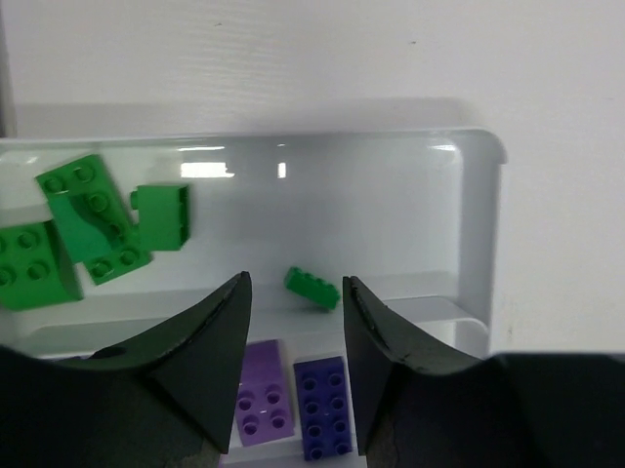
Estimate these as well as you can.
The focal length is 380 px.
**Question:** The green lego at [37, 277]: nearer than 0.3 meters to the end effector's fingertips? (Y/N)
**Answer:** Y

